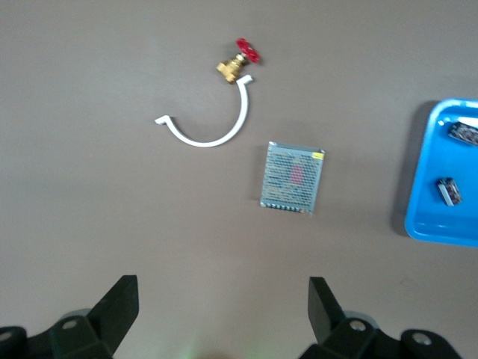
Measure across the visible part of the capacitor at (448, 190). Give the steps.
Actual size: about 5.4 cm
Edges: (443, 178), (455, 204)
Size in the image = sqrt((455 - 443)^2 + (204 - 178)^2) = 29 px
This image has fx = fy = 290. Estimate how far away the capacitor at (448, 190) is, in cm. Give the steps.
Distance = focal length * actual size / size in the image = 290 * 5.4 / 29 = 54.0 cm
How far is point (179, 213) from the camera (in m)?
0.611
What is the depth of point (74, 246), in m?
0.647
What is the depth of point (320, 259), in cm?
60.8
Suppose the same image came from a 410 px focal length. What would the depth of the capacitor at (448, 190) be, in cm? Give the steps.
Distance = focal length * actual size / size in the image = 410 * 5.4 / 29 = 76.3 cm
